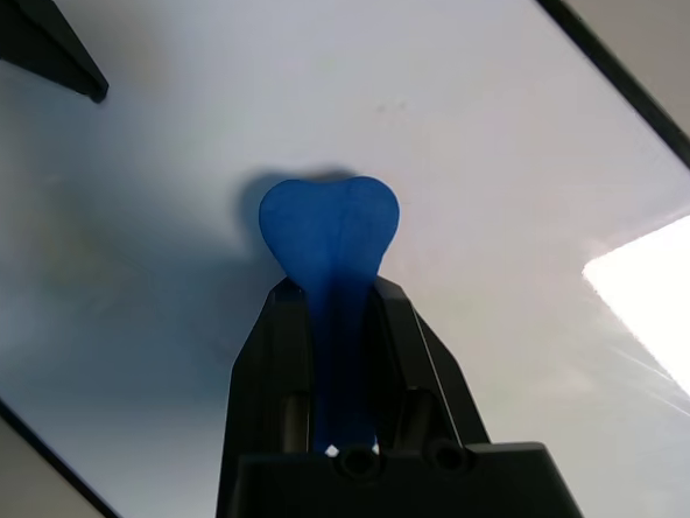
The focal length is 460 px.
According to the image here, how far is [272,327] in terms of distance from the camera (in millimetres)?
99

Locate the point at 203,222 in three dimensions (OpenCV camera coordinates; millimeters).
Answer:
(-47, -12, 153)

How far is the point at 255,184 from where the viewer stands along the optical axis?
0.150 m

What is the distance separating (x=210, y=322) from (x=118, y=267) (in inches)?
1.45

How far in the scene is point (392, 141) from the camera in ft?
0.485

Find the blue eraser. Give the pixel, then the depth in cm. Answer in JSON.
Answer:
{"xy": [328, 233], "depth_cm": 12.4}

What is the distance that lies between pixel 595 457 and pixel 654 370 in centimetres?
4.3

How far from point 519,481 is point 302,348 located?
46 millimetres

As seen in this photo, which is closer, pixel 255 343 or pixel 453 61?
pixel 255 343

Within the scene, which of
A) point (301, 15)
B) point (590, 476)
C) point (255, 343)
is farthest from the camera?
point (590, 476)

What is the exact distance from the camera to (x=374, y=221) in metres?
0.126

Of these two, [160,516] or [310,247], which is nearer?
[310,247]

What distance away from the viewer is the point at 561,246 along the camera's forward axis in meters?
0.160

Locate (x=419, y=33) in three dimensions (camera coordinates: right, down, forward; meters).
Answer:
(0.023, -0.069, 0.141)

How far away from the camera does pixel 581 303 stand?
6.54 inches

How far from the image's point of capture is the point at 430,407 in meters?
0.088

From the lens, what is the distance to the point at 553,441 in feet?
0.601
